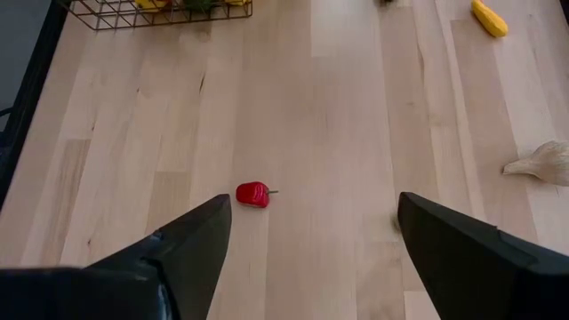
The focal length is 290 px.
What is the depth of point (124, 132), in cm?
37.7
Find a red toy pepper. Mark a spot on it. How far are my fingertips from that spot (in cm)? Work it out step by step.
Where the fingertips would meet: at (312, 211), depth ≈ 10.9 cm
Red toy pepper: at (252, 194), depth ≈ 31.3 cm
Forward = object depth - fingertip depth = 31.3 - 10.9 = 20.4 cm
Right of the fingertips ≈ -4.5 cm
Down from the fingertips ≈ 1.6 cm
Straight-line distance = √(forward² + right² + down²) = √(20.4² + (-4.5)² + 1.6²) = 21.0 cm
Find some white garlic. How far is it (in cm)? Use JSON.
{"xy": [546, 164], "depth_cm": 29.9}
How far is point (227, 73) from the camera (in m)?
0.394
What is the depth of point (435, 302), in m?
0.086
